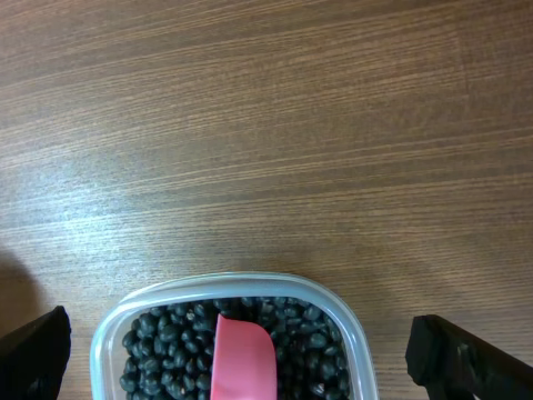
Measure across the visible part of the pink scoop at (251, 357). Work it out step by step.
Actual size ≈ 3.4 cm
Opposite edges: (213, 357), (274, 357)
Size in pixels = 274 − 213 = 61 px
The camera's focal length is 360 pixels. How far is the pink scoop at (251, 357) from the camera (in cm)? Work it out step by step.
Depth = focal length × actual size / size in pixels = 360 × 3.4 / 61 = 20.1 cm
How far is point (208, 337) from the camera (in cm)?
21.2
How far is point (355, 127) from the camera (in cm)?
25.1
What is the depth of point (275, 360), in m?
0.20
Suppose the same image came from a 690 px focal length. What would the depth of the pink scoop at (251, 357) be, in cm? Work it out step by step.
Depth = focal length × actual size / size in pixels = 690 × 3.4 / 61 = 38.5 cm
